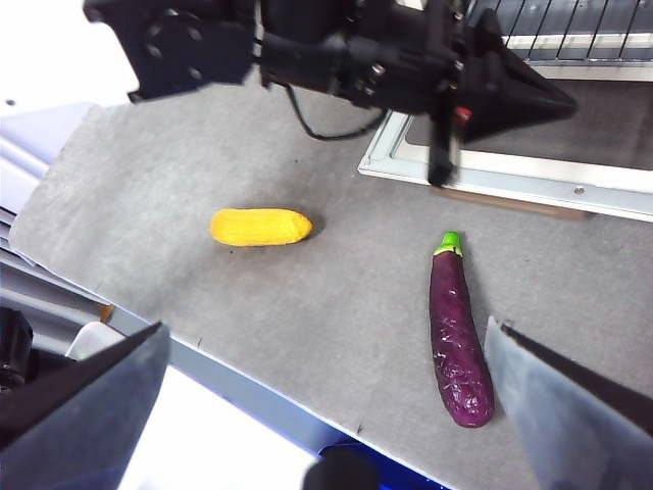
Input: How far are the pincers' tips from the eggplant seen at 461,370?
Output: Estimated at 25.1 centimeters.
